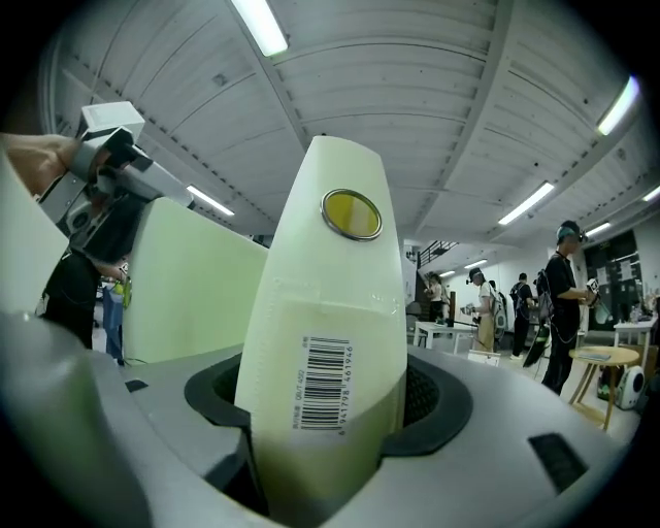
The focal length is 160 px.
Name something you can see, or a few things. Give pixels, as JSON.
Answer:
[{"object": "barcode label", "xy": [322, 382]}]

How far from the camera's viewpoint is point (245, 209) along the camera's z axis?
3.438 meters

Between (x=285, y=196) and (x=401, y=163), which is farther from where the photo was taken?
(x=285, y=196)

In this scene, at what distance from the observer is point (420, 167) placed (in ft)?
5.967

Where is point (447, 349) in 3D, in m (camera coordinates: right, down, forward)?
(2.638, 1.832, 2.711)

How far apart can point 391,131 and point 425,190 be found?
1.032m

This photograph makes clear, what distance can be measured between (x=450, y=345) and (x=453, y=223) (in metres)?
2.822

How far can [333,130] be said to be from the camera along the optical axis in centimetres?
150.1

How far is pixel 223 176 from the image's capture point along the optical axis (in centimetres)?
238.0

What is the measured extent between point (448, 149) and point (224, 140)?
9.732 ft

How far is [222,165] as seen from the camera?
2090 mm

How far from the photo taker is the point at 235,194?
289.8 cm

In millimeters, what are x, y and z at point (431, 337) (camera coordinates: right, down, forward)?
(1341, 923, 1692)

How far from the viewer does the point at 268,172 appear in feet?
7.549

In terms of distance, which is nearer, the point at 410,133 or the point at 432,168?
the point at 410,133

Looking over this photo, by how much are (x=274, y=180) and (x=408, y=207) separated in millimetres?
2611

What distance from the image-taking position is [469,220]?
8.747 feet
